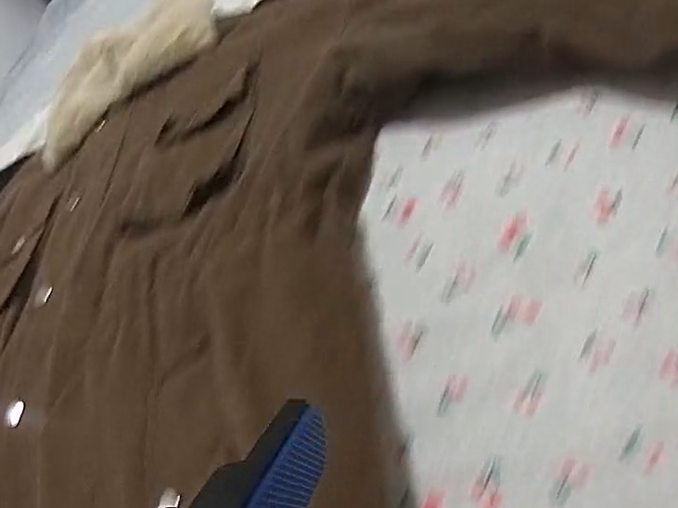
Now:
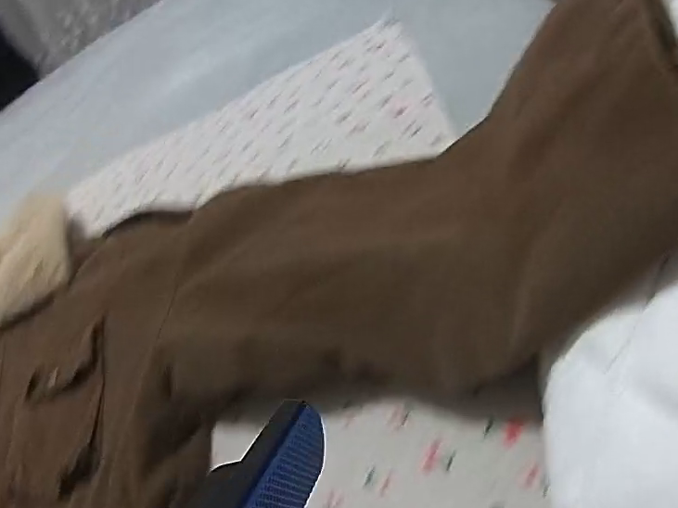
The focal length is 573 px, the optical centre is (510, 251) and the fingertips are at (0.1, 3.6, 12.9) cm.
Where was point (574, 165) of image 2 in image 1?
out of view
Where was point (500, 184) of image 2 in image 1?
out of view
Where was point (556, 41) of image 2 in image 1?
out of view
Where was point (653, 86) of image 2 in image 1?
out of view
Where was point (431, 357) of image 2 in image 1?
[632, 31]
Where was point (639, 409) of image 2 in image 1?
out of view
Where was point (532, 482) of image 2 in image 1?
out of view
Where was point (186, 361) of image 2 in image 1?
[366, 58]
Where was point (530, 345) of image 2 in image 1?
out of view
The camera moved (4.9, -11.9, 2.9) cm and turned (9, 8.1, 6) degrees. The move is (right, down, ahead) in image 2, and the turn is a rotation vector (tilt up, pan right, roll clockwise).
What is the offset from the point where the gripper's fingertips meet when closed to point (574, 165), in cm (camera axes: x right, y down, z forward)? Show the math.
Match in image 1: out of view, so can't triangulate
Depth by eye ≈ 22.4 cm
Right of the camera = (x − centre x) × depth ÷ focal length = (574 − 510) × 22.4 ÷ 573 = 2.5 cm
Down from the camera = (y − centre y) × depth ÷ focal length = (165 − 251) × 22.4 ÷ 573 = -3.4 cm
From the fingertips = (right, down, depth) − fingertips = (2.5, -3.4, 22.4) − (0.1, 3.6, 12.9) = (2.4, -7.0, 9.5) cm
Between the fingers? no
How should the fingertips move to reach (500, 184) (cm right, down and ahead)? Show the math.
Match in image 1: out of view, so can't triangulate
Depth by eye ≈ 28.7 cm
Right of the camera = (x − centre x) × depth ÷ focal length = (500 − 510) × 28.7 ÷ 573 = -0.5 cm
Down from the camera = (y − centre y) × depth ÷ focal length = (184 − 251) × 28.7 ÷ 573 = -3.4 cm
From the fingertips = (right, down, depth) − fingertips = (-0.5, -3.4, 28.7) − (0.1, 3.6, 12.9) = (-0.6, -7.0, 15.8) cm
Between the fingers? no
